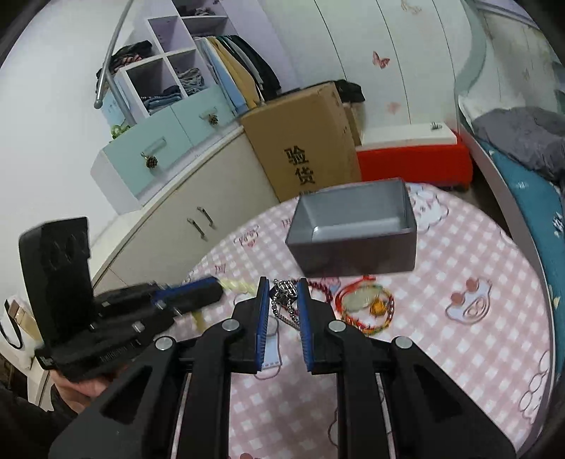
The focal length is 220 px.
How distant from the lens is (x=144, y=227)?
62.5cm

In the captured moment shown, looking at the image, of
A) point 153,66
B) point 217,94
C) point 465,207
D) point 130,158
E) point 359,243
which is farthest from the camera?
point 217,94

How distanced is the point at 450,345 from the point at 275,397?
18.0cm

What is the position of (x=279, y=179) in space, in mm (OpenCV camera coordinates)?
(-15, -268, 1141)

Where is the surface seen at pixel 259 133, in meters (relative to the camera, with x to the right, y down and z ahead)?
(-0.108, -0.462, 0.968)

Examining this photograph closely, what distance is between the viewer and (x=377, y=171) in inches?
48.36

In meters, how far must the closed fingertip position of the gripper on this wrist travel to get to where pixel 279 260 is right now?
0.192

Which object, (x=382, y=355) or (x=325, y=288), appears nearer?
(x=382, y=355)

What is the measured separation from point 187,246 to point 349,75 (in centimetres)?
140.7

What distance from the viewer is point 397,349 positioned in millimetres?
62

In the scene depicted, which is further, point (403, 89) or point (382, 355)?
point (403, 89)

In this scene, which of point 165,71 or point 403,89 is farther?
point 403,89

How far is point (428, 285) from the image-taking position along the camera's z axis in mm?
194

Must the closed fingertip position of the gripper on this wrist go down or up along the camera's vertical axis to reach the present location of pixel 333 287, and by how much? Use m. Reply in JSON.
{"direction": "down", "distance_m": 0.032}

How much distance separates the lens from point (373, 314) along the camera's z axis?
20.1 cm

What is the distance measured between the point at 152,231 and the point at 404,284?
726 mm

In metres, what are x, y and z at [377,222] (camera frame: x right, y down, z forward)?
(0.136, -0.011, 0.292)

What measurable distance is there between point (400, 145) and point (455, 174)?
403 mm

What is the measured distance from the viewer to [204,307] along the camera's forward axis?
146mm

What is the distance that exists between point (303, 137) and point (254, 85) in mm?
513

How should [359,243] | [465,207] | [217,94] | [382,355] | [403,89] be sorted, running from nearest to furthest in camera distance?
[382,355]
[359,243]
[465,207]
[217,94]
[403,89]

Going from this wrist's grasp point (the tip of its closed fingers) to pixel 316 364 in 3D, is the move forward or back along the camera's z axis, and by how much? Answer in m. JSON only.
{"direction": "back", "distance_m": 0.066}

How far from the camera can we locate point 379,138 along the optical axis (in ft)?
3.856

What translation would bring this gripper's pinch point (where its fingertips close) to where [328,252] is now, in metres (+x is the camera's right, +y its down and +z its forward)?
(0.048, -0.012, 0.101)

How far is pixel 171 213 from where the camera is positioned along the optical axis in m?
0.714

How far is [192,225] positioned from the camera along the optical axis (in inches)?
31.07

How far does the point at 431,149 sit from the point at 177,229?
1.337 m
